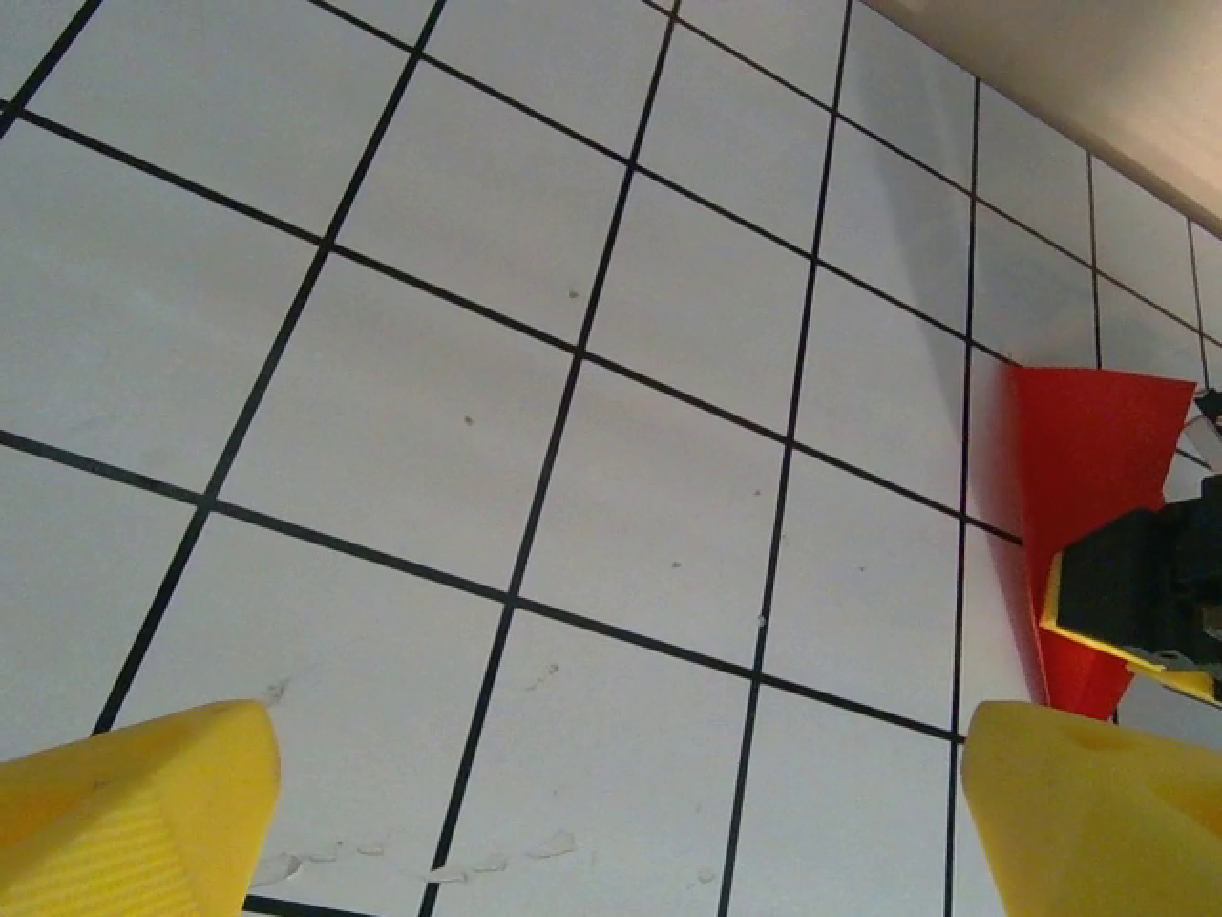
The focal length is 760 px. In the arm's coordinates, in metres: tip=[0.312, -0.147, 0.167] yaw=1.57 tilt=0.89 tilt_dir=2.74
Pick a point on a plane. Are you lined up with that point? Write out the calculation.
Plane: at (1079, 459)
Going straight down, the gripper lands at: (391, 731)
Gap right in the picture ~ 0.310 m
Gap up in the picture ~ 0.123 m
Picture right, in the arm's axes = (cos(yaw), sin(yaw)) = (cos(1.57), sin(1.57)) = (0.001, 1.000)
Picture up, in the arm's axes = (-sin(yaw), cos(yaw)) = (-1.000, 0.001)
Move = gap right * picture right + gap up * picture up = 0.310 * (0.001, 1.000) + 0.123 * (-1.000, 0.001) = (-0.123, 0.310) m
New position = tip + move = (0.312, -0.147) + (-0.123, 0.310) = (0.189, 0.163) m
Distance to move = sqrt((-0.123)**2 + 0.310**2) = 0.334 m
Lined up (within 0.02 m)? 0.334 >= 0.02, so no
